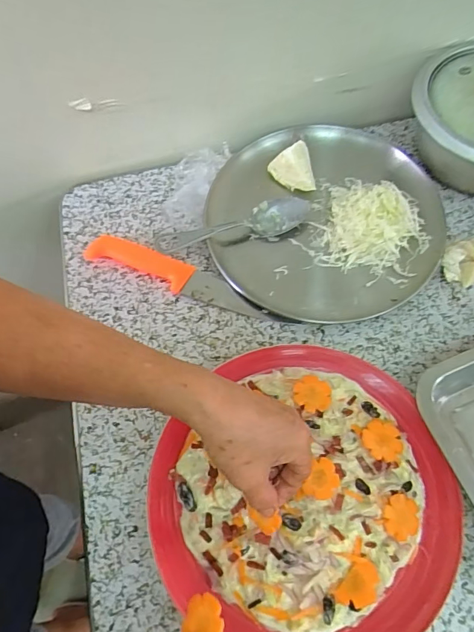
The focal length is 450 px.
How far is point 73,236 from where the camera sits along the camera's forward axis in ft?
1.807

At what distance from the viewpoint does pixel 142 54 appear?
444mm

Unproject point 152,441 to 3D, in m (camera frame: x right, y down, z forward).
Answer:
(-0.083, 0.123, 0.440)

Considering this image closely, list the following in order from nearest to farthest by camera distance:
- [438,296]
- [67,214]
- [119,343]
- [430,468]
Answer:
[119,343], [430,468], [438,296], [67,214]

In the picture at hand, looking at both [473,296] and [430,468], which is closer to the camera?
[430,468]

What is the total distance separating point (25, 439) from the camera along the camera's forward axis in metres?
1.132

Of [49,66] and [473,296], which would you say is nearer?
[49,66]

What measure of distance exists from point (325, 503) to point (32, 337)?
0.272 meters

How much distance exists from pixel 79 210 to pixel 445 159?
456 millimetres

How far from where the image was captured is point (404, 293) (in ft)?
1.628

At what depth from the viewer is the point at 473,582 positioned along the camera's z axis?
15.04 inches

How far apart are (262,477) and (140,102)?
0.430 m

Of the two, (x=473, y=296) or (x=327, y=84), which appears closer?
(x=473, y=296)

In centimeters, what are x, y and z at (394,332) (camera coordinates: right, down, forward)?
(17.1, 1.8, 48.6)

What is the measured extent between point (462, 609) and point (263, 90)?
1.891 feet

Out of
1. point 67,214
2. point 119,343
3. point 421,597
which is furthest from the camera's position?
point 67,214

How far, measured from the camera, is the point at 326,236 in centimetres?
53.6

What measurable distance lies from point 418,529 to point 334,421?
11.1 cm

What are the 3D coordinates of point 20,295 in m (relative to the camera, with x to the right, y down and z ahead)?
(-0.142, -0.013, 0.294)

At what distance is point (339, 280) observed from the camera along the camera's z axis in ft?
1.693

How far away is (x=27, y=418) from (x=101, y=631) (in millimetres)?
888

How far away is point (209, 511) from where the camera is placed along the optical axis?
38.8 cm

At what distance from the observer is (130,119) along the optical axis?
536 mm
